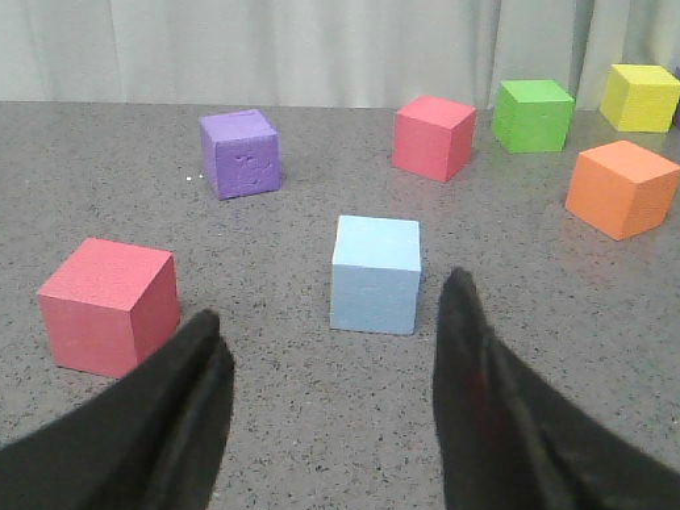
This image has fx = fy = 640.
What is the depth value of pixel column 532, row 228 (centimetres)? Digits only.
57.3
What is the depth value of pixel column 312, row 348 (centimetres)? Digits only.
44.4
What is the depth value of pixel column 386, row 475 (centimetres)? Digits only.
36.8
